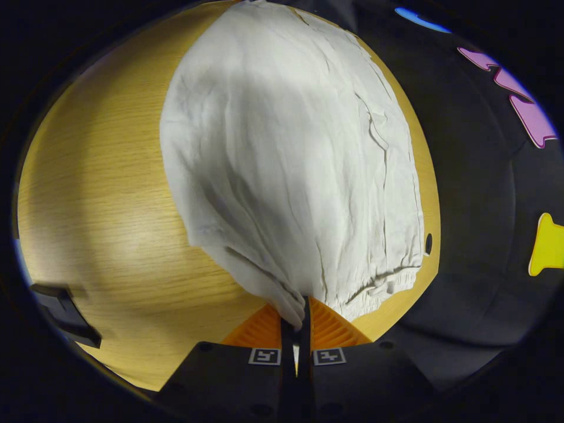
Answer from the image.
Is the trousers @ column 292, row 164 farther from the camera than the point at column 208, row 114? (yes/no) Yes
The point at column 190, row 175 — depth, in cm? Approx. 9.6 cm
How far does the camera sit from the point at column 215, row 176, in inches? Approx. 4.1 in
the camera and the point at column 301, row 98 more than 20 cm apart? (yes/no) No
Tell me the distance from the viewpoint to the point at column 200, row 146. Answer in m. Approx. 0.099 m
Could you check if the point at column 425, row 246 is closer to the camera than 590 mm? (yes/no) Yes
